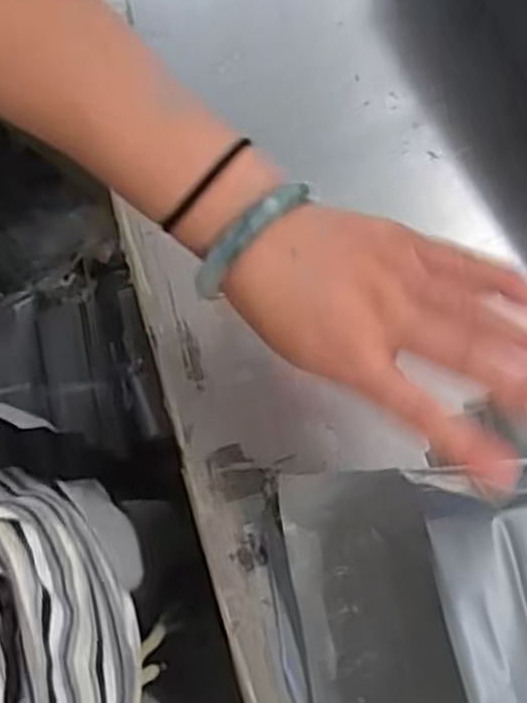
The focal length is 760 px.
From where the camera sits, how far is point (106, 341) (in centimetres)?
105.9

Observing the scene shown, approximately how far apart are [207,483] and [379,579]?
11.2cm

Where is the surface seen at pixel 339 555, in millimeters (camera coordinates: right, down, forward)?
(43, 110, 405)

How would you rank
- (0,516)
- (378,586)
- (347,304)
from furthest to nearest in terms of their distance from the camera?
(378,586) → (0,516) → (347,304)

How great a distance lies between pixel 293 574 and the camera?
15.60 inches

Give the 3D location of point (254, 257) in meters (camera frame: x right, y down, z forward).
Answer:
(-0.002, -0.039, 0.319)

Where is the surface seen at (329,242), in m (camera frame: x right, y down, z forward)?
(0.029, -0.046, 0.321)

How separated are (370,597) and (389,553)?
0.086ft

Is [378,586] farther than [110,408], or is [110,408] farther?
[110,408]

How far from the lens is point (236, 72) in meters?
0.490

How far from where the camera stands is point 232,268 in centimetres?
32.3

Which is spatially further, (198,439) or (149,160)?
(198,439)

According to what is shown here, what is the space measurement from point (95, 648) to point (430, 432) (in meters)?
0.207

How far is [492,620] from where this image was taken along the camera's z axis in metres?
0.307

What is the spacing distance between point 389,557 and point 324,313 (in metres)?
0.179

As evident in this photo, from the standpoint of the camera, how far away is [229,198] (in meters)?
0.320

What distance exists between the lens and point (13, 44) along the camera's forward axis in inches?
12.15

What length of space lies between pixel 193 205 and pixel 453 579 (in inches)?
7.58

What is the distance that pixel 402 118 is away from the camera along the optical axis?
18.88 inches

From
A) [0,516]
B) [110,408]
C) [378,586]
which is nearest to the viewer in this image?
[0,516]

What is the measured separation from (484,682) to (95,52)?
0.972 feet

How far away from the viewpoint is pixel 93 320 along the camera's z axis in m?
1.058

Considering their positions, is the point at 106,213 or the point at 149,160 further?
the point at 106,213
